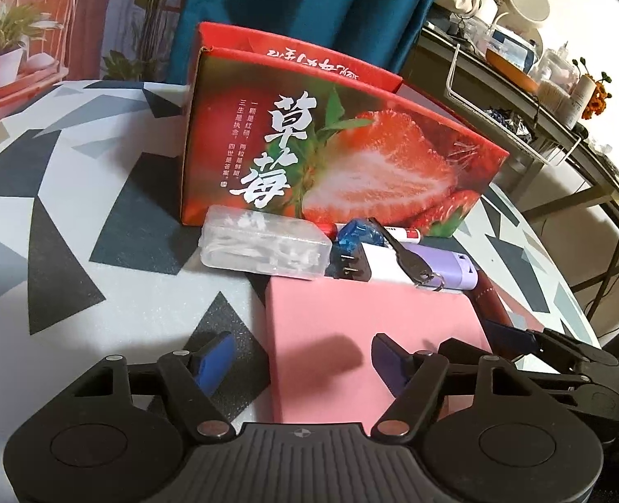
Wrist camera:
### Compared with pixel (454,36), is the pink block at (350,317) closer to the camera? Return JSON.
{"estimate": true}

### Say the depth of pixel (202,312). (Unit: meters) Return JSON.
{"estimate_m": 0.172}

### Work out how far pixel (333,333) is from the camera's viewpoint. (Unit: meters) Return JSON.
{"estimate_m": 0.168}

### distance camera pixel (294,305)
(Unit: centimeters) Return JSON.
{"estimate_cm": 17.8}

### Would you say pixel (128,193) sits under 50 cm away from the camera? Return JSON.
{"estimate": true}

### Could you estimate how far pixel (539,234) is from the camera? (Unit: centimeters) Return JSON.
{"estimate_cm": 109.5}

